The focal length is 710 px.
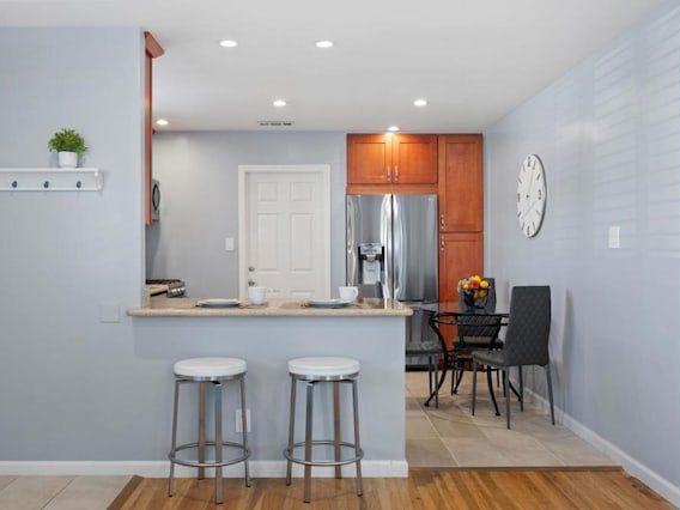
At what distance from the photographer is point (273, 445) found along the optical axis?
370cm

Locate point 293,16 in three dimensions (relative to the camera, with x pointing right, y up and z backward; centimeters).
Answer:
(-23, 120, -358)

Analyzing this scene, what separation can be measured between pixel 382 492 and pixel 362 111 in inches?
136

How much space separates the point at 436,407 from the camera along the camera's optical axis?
5.25 m

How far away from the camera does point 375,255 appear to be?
269 inches

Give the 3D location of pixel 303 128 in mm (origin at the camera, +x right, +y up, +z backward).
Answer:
(-345, 1192, -6721)

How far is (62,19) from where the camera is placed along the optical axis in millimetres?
3564

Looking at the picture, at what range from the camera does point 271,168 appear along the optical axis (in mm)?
6866

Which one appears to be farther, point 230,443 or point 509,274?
point 509,274

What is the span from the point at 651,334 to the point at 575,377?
1.11 m

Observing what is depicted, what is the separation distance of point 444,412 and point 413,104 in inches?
95.6

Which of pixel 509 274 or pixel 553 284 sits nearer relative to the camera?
pixel 553 284

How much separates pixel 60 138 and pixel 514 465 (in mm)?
2948

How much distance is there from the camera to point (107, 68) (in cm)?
370

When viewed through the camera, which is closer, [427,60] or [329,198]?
[427,60]

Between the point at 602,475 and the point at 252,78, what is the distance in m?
3.26

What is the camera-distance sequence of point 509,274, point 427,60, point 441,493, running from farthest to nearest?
point 509,274 → point 427,60 → point 441,493

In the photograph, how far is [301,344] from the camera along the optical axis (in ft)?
12.1

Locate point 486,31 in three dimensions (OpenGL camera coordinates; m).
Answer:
(0.79, 1.20, -3.84)

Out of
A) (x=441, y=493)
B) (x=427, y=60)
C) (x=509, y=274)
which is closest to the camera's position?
(x=441, y=493)

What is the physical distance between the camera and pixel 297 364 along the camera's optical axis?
3.38m

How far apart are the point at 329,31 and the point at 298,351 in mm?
1711

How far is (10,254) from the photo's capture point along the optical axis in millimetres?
3697
